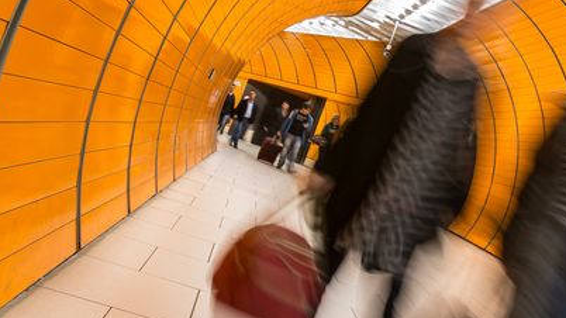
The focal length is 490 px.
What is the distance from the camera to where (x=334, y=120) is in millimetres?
24801

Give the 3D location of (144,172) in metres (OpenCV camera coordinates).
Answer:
(-1.79, 0.09, 7.75)

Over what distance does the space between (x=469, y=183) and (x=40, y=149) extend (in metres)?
3.01

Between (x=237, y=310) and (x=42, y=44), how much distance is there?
195 centimetres

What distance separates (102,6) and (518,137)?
12220mm

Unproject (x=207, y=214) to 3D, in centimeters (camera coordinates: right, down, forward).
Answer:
(-100, 76, 840)

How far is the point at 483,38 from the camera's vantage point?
2.37 meters

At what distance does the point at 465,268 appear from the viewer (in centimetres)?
1042

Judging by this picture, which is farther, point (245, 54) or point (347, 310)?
point (245, 54)

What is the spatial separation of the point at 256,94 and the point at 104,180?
29.2 m

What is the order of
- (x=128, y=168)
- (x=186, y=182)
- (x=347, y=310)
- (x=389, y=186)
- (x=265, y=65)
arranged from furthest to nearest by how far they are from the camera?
(x=265, y=65)
(x=186, y=182)
(x=128, y=168)
(x=347, y=310)
(x=389, y=186)

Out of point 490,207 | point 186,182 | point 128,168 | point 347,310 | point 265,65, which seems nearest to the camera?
point 347,310

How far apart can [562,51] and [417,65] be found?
31.6ft

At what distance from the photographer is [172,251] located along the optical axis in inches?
237

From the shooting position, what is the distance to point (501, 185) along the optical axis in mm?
14113

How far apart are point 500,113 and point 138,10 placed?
40.2 feet

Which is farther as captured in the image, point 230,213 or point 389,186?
point 230,213

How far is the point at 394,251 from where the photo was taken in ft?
7.79

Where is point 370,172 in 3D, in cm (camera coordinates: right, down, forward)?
(46, 5, 245)

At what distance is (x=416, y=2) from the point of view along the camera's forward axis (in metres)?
14.2

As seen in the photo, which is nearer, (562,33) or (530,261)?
(530,261)

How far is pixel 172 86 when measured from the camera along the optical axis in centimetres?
810

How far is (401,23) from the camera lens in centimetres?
1769
